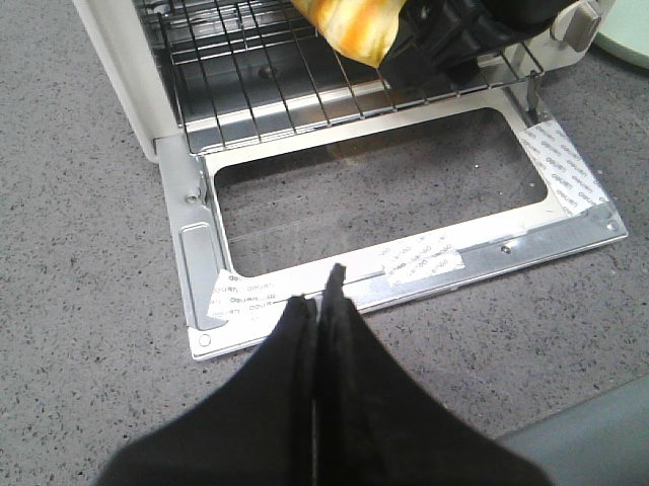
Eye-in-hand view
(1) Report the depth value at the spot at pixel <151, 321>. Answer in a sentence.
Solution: Along the camera's viewing axis, the spot at pixel <151, 321> is 327 millimeters out.
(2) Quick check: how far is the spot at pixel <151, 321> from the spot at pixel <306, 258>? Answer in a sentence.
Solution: The actual distance between the spot at pixel <151, 321> and the spot at pixel <306, 258> is close to 111 millimeters.
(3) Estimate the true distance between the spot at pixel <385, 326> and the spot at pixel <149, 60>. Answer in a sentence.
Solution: The actual distance between the spot at pixel <385, 326> and the spot at pixel <149, 60> is close to 219 millimeters.
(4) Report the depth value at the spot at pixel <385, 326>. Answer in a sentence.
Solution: Measured from the camera, the spot at pixel <385, 326> is 327 millimeters away.
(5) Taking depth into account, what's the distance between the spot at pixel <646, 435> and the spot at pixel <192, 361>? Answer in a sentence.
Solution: The distance separating the spot at pixel <646, 435> and the spot at pixel <192, 361> is roughly 273 millimeters.
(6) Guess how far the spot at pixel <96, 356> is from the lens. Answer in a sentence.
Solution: The spot at pixel <96, 356> is at a depth of 315 millimeters.
